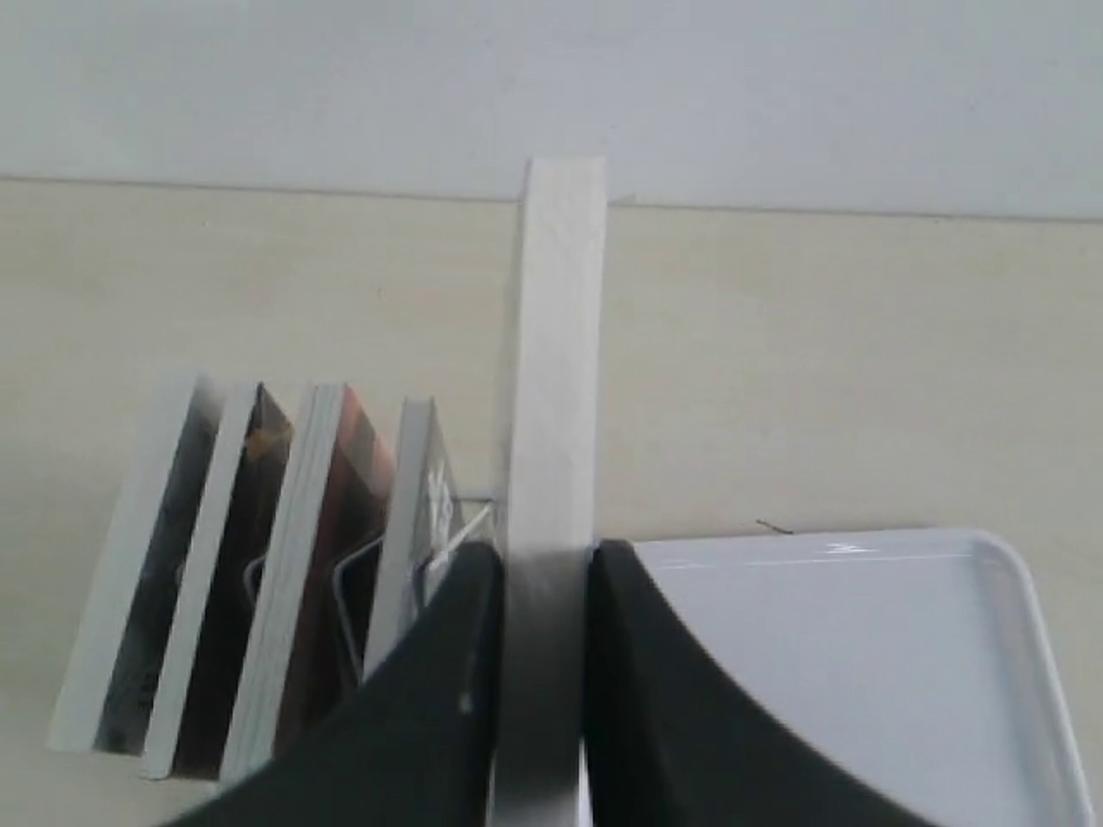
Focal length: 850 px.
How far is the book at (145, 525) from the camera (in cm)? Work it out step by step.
True size ≈ 14.3 cm
Opposite edges: (93, 750), (181, 376)
Size in pixels = √((181 - 93)² + (750 - 376)²) = 384 px
Depth = focal length · true size / size in pixels = 850 · 14.3 / 384 = 31.7 cm
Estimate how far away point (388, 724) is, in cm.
7.3
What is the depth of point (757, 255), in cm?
60.2
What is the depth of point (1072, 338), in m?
0.552
